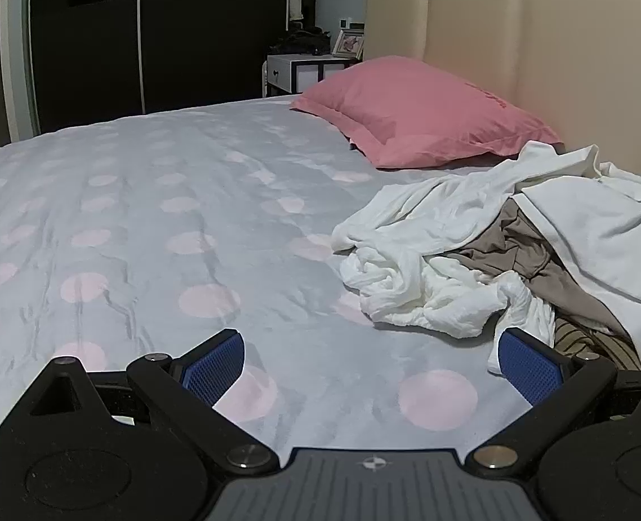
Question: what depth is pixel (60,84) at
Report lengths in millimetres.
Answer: 1901

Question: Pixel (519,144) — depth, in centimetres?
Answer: 89.9

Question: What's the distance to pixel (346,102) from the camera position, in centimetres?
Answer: 111.9

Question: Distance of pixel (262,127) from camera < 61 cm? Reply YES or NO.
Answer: NO

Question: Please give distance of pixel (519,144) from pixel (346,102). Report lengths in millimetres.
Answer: 489

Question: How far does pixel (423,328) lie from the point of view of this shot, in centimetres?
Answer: 43.0

